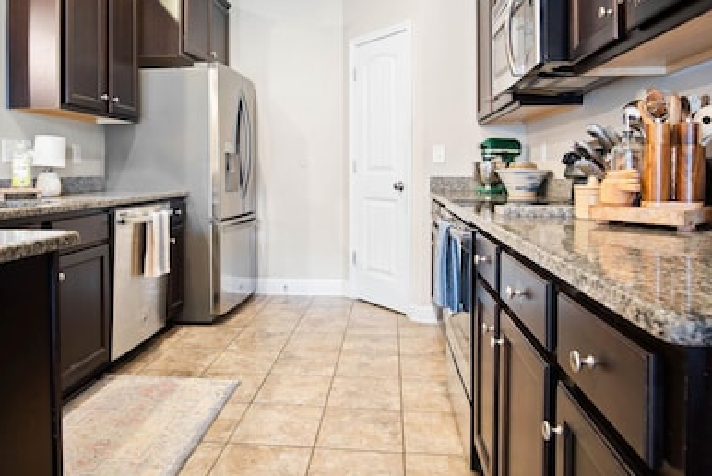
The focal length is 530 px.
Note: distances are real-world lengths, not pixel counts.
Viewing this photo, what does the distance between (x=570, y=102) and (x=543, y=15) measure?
905mm

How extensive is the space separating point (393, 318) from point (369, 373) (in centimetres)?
106

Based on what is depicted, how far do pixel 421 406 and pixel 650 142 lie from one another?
1.55 m

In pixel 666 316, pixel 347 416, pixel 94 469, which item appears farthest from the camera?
pixel 347 416

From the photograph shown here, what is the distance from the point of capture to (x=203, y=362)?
2.99m

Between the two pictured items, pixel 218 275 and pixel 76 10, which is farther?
pixel 218 275

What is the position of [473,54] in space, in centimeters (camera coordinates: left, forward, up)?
(-84, 372, 133)

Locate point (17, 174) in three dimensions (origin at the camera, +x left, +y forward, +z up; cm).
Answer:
(178, 267, 34)

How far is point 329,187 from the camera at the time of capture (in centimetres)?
452

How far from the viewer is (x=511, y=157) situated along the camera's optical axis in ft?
10.3

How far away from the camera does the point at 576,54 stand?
1.71m

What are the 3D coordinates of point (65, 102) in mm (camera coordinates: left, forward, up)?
(1594, 2751, 745)

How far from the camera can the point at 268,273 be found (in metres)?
4.64

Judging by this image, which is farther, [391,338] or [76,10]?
[391,338]

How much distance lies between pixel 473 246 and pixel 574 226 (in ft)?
1.33

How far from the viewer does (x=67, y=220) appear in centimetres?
234

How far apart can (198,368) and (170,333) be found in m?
0.73

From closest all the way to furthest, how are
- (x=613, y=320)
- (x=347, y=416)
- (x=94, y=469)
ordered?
(x=613, y=320) → (x=94, y=469) → (x=347, y=416)

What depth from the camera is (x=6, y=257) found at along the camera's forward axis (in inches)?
37.2

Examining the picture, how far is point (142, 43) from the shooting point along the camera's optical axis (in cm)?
364

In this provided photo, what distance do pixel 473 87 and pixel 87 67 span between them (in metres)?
2.54

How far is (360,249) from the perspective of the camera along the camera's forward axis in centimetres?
432

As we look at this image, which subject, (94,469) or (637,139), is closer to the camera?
(637,139)
